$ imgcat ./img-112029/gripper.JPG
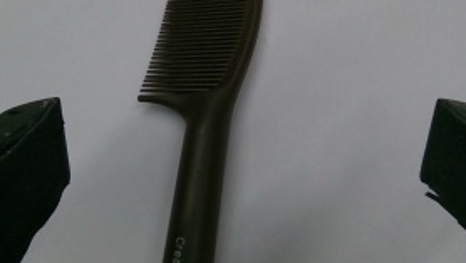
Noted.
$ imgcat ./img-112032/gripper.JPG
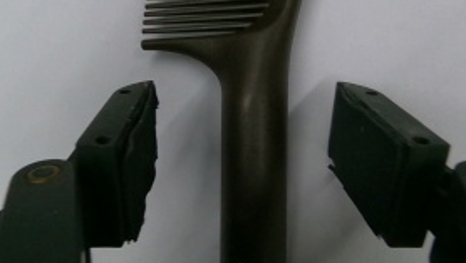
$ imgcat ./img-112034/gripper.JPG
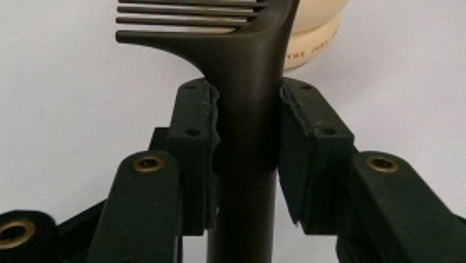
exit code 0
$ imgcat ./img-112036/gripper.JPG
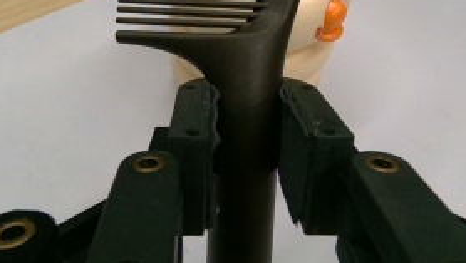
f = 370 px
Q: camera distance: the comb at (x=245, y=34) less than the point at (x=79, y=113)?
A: Yes
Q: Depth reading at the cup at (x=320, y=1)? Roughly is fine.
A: 172 mm
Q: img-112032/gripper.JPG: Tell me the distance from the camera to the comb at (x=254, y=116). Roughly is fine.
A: 89 mm
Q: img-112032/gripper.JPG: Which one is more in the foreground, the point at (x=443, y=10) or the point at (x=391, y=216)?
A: The point at (x=391, y=216)
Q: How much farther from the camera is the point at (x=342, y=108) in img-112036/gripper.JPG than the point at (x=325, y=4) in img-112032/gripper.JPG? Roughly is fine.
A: 153 mm
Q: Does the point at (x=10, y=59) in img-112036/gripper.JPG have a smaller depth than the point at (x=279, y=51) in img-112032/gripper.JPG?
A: No
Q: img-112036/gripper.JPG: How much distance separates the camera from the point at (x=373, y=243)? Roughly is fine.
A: 71 mm
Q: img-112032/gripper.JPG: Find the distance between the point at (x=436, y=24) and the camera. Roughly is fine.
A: 101 mm
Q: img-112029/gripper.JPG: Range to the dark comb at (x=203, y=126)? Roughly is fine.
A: 151 mm
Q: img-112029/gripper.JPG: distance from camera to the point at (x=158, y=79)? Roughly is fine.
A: 171 mm
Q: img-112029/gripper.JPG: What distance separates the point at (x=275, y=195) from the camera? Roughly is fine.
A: 148 mm
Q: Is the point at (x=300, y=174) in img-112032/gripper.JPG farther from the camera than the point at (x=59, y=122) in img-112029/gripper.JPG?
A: Yes
